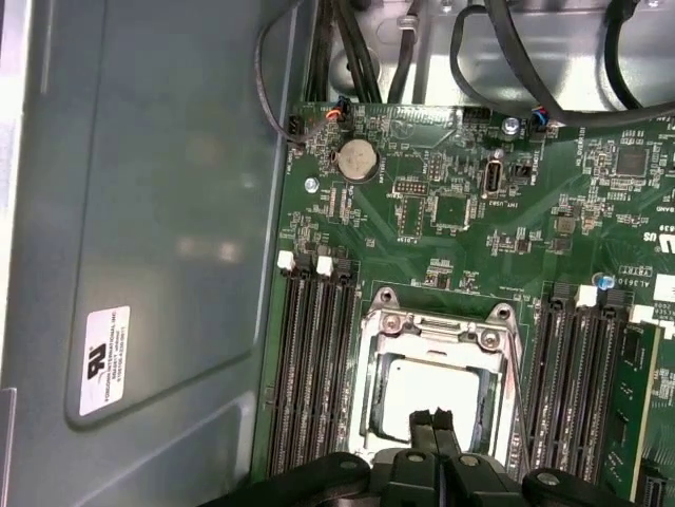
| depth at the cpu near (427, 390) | 19.7cm |
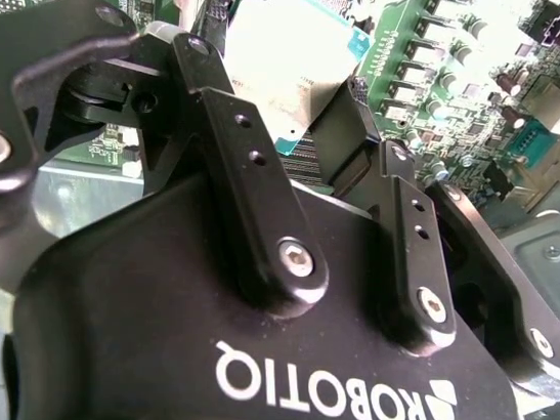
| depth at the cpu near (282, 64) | 15.0cm |
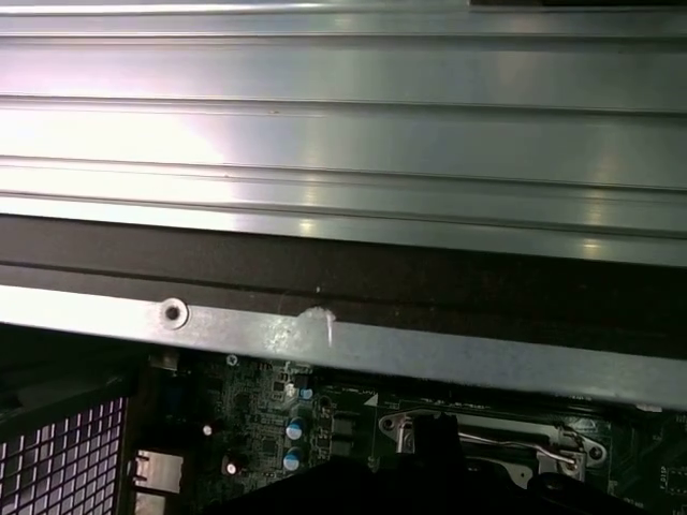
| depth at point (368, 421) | 20.8cm |
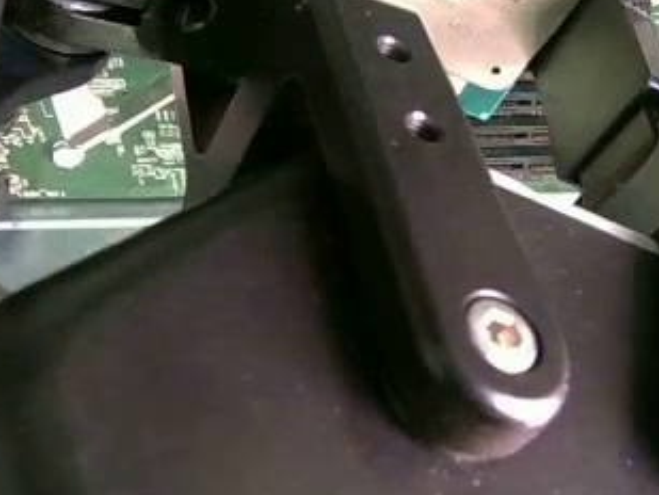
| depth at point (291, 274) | 7.6cm |
